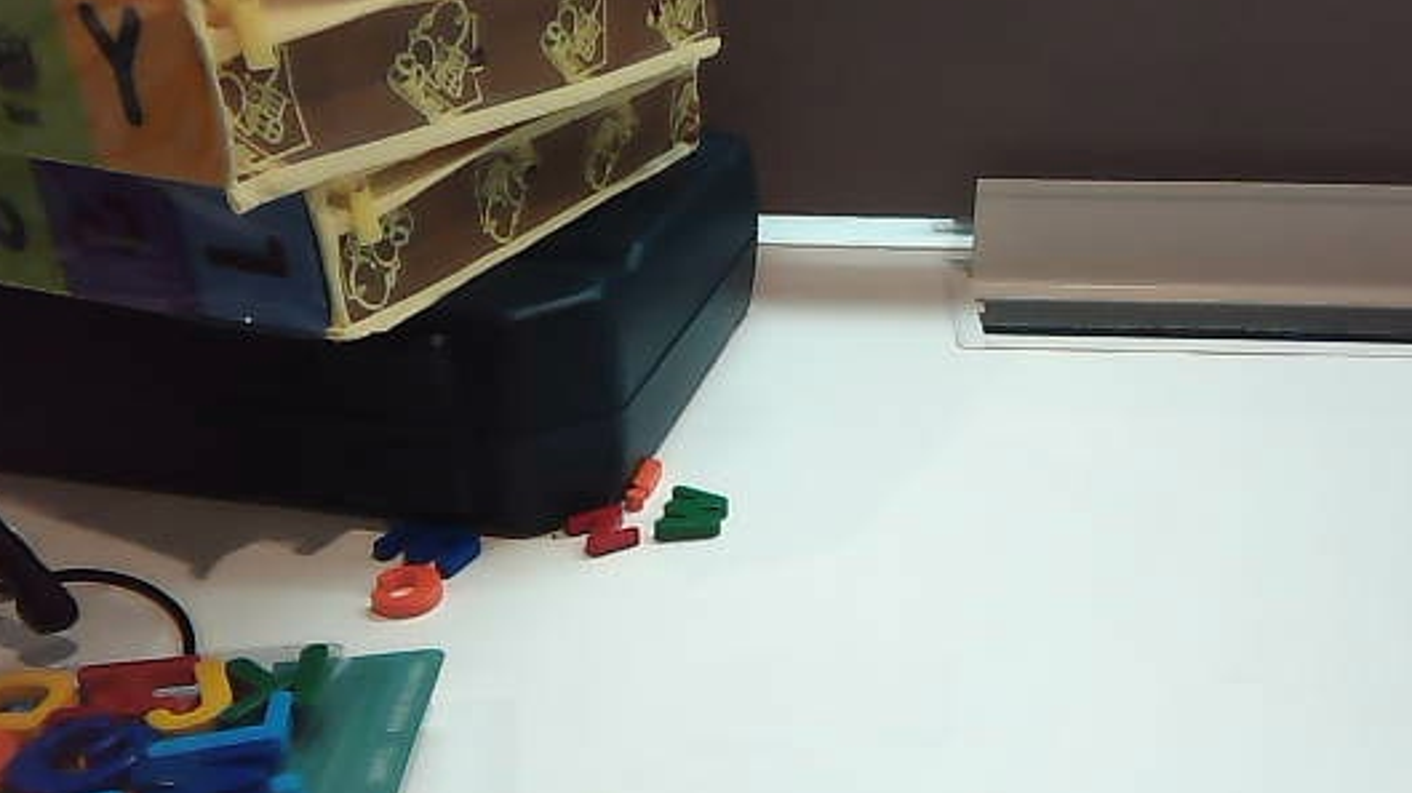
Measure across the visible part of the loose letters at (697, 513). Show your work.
Real span ≈ 2.6 cm
Edges: (657, 513), (727, 513)
Span in the image = 727 - 657 = 70 px
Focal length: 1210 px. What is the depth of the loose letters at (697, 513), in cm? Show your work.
Depth = focal length × real span / span in the image = 1210 × 2.6 / 70 = 44.9 cm
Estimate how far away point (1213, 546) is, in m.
0.438
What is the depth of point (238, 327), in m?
0.412
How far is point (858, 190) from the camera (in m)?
0.708
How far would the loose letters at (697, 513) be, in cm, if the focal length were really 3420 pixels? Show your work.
Depth = focal length × real span / span in the image = 3420 × 2.6 / 70 = 127.0 cm
